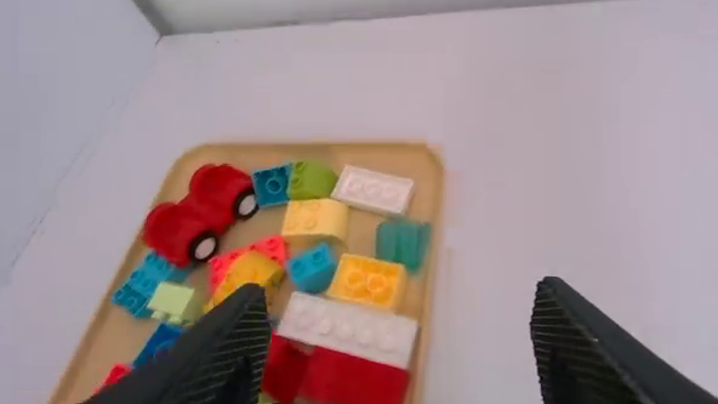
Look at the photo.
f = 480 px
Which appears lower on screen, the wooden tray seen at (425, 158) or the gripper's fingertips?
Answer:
the gripper's fingertips
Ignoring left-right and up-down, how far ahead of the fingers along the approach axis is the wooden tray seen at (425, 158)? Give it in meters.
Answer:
0.292
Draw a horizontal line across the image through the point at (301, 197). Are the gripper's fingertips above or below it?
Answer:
below
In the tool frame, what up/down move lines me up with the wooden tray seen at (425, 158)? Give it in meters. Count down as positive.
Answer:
0.127
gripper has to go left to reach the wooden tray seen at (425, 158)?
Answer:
no
